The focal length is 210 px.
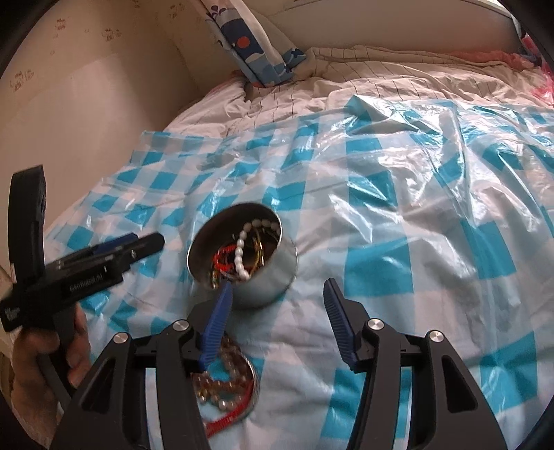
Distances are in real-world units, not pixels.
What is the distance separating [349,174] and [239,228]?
153 millimetres

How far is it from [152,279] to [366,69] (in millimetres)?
867

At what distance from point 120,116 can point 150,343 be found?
984mm

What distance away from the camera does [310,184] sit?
0.889 ft

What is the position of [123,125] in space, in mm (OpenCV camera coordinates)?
(-653, -450, 637)

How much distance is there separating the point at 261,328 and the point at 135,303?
0.199 meters

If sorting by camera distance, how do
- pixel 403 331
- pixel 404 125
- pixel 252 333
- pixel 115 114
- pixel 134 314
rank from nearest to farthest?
pixel 403 331 < pixel 252 333 < pixel 134 314 < pixel 404 125 < pixel 115 114

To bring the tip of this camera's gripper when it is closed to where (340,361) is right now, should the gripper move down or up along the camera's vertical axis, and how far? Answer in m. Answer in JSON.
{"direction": "down", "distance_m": 0.055}

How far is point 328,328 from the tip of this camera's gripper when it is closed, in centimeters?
5.4

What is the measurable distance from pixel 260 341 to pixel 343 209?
15.6 centimetres

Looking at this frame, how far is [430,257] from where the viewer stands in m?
0.139

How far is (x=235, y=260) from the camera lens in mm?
198

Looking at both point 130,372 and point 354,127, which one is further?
point 354,127

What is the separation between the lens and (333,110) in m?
0.415

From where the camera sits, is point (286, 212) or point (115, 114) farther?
point (115, 114)

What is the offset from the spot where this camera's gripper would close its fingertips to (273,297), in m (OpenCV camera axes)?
(-0.006, 0.022, 0.054)

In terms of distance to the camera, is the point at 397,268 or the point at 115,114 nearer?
the point at 397,268

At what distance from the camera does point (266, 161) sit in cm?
38.2

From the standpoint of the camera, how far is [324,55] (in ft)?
2.208

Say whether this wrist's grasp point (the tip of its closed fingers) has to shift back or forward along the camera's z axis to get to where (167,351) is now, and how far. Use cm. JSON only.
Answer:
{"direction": "back", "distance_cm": 7.0}

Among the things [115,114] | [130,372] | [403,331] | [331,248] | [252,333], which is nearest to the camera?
[130,372]

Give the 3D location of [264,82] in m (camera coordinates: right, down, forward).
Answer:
(-0.055, -0.616, 0.719)

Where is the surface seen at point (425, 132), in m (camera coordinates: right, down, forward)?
(0.241, -0.164, 0.257)

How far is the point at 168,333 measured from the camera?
0.070 meters

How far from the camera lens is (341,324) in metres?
0.085

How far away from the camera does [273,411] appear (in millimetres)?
112

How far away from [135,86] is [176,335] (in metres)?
1.110
